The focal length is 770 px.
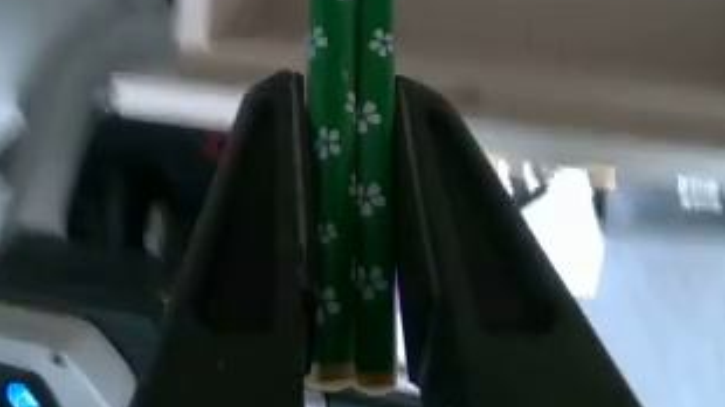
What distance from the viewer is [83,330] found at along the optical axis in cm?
45.1

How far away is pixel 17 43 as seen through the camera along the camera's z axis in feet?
3.122

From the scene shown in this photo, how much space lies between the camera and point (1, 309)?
0.460m

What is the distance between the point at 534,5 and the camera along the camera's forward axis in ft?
1.661

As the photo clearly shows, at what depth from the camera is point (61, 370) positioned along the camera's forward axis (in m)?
0.447

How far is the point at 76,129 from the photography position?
2.373ft

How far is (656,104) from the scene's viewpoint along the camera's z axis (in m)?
0.402

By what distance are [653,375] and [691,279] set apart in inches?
4.84

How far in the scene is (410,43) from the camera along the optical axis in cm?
52.4

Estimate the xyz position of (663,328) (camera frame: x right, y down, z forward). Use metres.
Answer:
(0.327, 0.134, 0.892)

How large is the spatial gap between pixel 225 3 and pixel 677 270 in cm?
62.1

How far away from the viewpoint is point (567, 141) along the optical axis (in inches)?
14.50

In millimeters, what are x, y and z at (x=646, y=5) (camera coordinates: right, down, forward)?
(181, -127, 495)

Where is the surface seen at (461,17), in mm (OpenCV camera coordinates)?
(66, -126, 515)
